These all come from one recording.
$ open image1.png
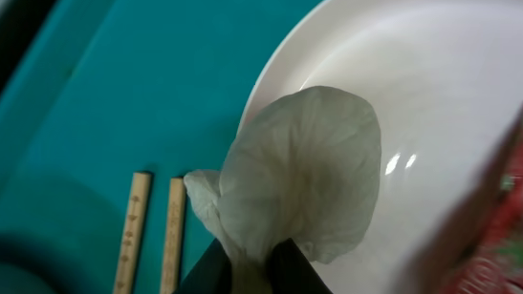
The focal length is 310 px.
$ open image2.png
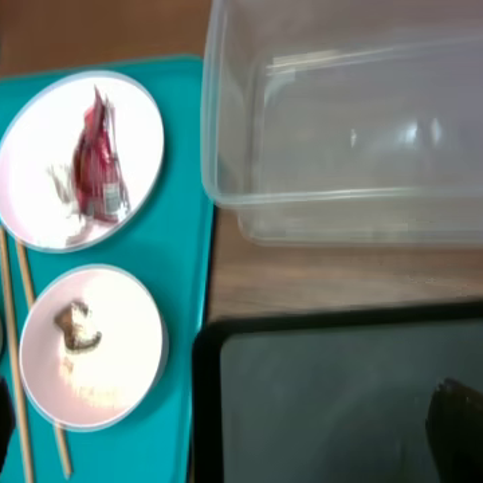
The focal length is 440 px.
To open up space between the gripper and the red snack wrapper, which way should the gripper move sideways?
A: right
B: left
A
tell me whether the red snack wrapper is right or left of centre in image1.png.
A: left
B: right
B
